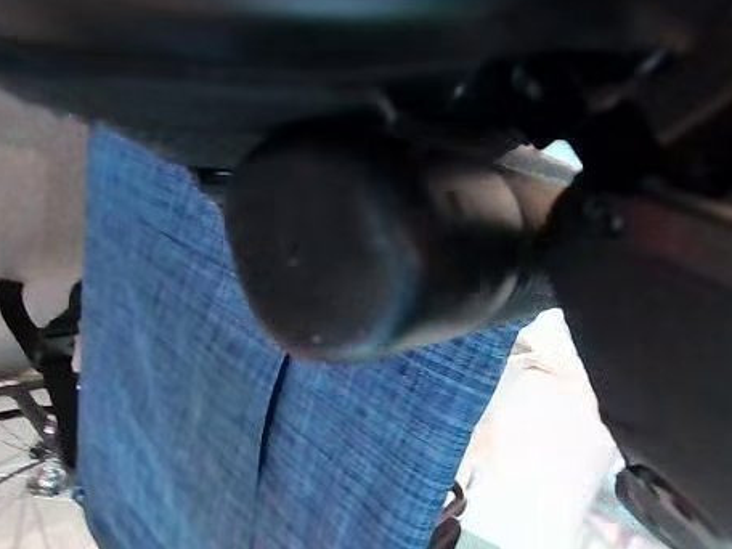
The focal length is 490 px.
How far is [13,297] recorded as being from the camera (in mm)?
660

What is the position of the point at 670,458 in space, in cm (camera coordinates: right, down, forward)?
(3.9, 2.4, 6.2)

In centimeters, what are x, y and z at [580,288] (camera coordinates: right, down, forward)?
(2.8, 0.2, 6.5)

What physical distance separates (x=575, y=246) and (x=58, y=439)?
67.7cm

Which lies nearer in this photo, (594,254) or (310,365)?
(594,254)

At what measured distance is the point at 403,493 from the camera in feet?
0.650

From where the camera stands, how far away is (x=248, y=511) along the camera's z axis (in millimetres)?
264

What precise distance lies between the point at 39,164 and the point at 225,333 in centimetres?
54.0

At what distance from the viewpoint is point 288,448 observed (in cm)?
24.4

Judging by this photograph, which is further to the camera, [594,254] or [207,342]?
[207,342]

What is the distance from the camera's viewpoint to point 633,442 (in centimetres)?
6.7

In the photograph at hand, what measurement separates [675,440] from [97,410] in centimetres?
44.4

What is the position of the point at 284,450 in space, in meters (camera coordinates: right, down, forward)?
(-0.044, 0.093, 0.246)

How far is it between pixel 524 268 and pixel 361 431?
162 millimetres

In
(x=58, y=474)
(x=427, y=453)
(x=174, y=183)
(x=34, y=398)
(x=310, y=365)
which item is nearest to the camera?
(x=427, y=453)

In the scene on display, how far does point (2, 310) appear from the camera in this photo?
655mm

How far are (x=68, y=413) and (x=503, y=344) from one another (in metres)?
0.566

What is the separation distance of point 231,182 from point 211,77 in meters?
0.018

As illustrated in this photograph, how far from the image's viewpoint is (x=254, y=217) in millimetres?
63

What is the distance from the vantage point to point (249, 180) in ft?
0.210

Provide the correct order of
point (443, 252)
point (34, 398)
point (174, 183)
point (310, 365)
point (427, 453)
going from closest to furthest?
1. point (443, 252)
2. point (427, 453)
3. point (310, 365)
4. point (174, 183)
5. point (34, 398)

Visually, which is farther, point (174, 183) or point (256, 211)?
point (174, 183)

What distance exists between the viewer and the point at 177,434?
0.309 metres
